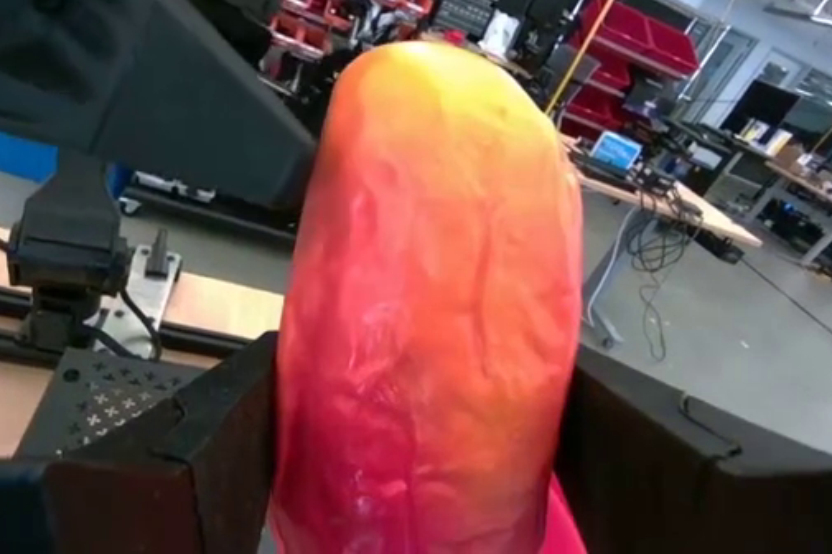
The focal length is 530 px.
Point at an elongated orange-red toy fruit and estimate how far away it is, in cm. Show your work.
Pixel: (427, 330)
Opposite edges: (288, 295), (579, 306)
Span in pixels = sqrt((579 - 288)^2 + (306 - 295)^2) = 291 px
Actual span ≈ 4.9 cm
Depth = focal length * actual span / span in pixels = 530 * 4.9 / 291 = 8.9 cm
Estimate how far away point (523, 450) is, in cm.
8.2
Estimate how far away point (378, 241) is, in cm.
8.3
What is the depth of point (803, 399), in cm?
311.6
